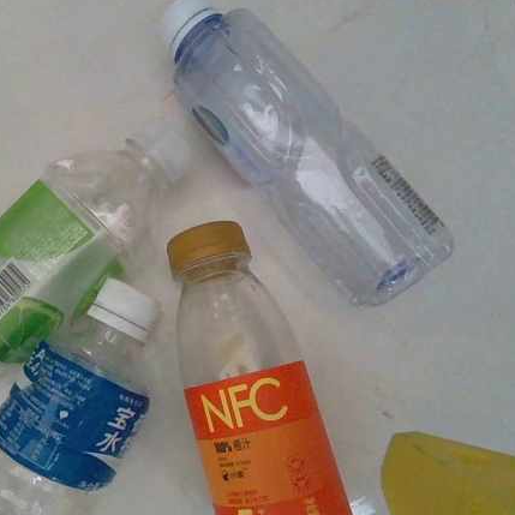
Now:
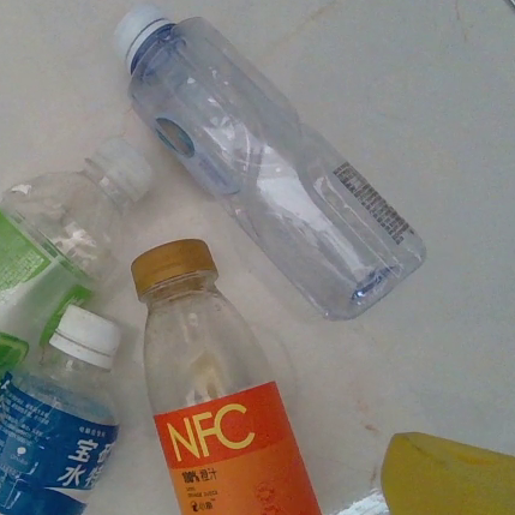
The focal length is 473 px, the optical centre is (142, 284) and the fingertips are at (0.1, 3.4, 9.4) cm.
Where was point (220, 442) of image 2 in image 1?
[255, 414]
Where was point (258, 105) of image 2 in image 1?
[300, 97]
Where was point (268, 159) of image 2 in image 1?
[308, 147]
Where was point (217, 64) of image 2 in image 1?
[262, 55]
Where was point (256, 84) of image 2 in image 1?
[297, 77]
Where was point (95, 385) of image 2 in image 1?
[130, 358]
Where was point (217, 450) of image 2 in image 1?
[251, 421]
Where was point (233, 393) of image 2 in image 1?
[267, 367]
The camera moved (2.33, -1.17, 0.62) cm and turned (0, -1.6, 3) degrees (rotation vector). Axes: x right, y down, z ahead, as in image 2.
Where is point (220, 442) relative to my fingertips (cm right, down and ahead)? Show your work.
Same point in image 1: (255, 414)
Lens distortion: small
Corrected for the turn = (255, 414) rotated by (0, 1.6, -3) degrees = (276, 408)
Disparity in x = 276 - 220 = 56 px
Pixels from centre = 276 - 142 = 134 px
Depth = (focal length * move right - pixels from centre * move ahead) / disparity = (473 * 2.33 - 134 * 0.62) / 56 = (1102.09 - 83.08) / 56 = 1019.01 / 56 = 18.2 cm
Right of the camera = (x - centre x) * depth / focal length = (220 - 142) * 18.2 / 473 = 3.0 cm
Down from the camera = (y - centre y) * depth / focal length = (442 - 284) * 18.2 / 473 = 6.1 cm
From the fingertips = (right, down, depth) - fingertips = (3.0, 6.1, 18.2) - (0.1, 3.4, 9.4) = (2.9, 2.7, 8.8) cm
Between the fingers? no
